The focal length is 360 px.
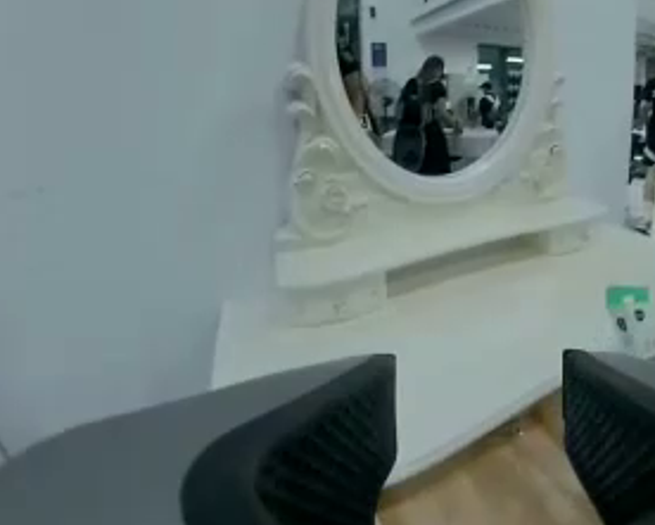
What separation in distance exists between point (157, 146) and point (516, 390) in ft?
2.364

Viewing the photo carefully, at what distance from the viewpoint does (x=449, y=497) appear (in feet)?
1.557

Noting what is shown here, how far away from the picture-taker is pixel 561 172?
0.759 m

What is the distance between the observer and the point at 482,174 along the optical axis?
744 mm

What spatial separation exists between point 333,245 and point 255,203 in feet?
0.565

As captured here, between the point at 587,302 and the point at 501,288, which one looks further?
the point at 501,288

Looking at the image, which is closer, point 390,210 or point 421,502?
point 421,502

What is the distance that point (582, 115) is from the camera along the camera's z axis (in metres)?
0.731

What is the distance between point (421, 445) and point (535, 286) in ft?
1.352

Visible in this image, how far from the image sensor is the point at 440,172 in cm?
75.3

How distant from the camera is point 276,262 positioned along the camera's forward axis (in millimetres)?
729

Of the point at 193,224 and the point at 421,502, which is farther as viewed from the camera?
the point at 193,224

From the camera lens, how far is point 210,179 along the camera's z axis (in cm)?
70.6

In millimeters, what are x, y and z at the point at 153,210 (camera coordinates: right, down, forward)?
(-335, -86, 715)

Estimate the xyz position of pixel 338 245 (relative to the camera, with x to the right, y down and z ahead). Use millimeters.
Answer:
(20, -32, 738)

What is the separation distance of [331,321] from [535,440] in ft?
1.312

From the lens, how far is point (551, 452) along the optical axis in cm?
47.3
